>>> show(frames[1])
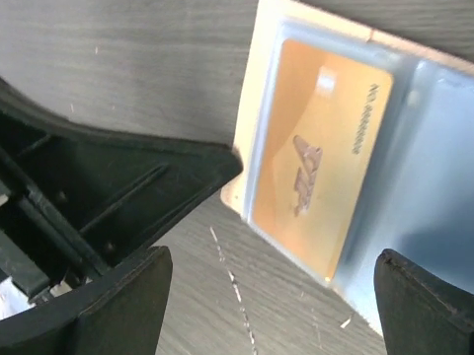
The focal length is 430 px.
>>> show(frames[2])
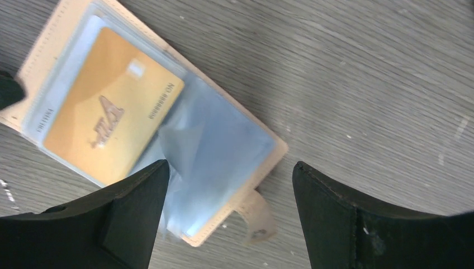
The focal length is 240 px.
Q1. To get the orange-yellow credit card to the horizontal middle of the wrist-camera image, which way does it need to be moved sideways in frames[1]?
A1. left

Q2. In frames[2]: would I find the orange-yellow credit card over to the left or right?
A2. left

